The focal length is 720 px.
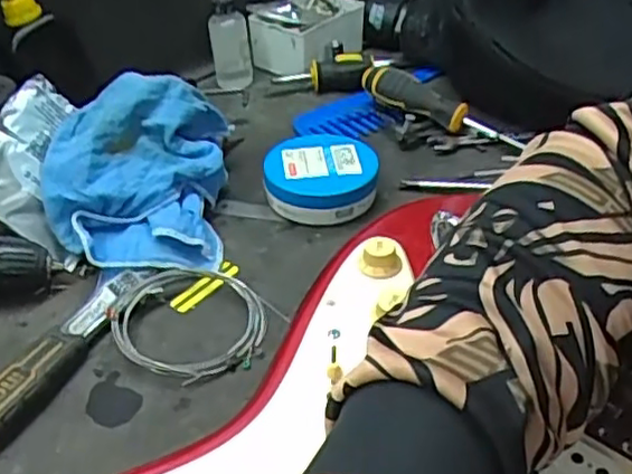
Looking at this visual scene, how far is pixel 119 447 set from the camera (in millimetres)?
373

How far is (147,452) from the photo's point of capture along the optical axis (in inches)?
14.60

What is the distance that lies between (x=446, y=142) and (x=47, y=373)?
357mm

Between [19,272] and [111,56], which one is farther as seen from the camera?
[111,56]

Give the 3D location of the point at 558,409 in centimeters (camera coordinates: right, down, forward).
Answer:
(8.4, 6.0, 25.3)

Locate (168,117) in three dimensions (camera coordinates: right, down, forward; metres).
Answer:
(-0.106, -0.086, 0.515)

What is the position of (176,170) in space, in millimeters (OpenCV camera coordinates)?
(-98, -47, 504)

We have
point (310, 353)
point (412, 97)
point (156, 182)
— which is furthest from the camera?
point (412, 97)

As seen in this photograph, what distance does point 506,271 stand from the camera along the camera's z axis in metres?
0.271

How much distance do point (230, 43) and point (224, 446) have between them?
1.546ft

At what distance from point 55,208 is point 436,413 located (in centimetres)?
34.2

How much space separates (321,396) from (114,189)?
9.02 inches

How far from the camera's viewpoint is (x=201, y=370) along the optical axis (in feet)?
1.320

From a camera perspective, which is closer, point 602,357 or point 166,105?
point 602,357

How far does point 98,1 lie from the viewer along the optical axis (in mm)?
759

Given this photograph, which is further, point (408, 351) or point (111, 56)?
point (111, 56)

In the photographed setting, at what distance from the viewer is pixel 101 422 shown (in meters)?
0.387

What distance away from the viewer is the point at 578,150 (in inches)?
12.65

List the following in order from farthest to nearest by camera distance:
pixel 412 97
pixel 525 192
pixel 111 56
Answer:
pixel 111 56 > pixel 412 97 > pixel 525 192

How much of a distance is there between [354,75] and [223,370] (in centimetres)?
35.7

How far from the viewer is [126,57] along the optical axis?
2.643 ft

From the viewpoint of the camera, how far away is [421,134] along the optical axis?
1.942ft

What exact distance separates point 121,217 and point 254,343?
0.141 metres
